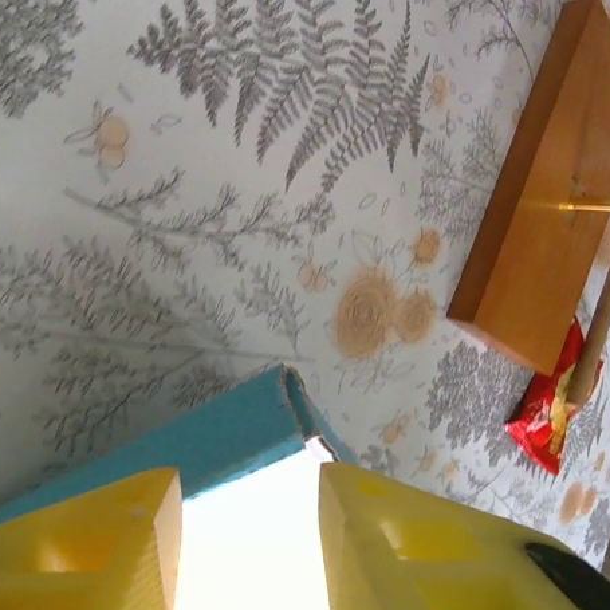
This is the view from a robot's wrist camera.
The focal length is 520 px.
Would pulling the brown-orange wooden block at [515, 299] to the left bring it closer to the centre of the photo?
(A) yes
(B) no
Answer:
A
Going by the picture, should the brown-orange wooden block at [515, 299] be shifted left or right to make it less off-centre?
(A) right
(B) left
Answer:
B
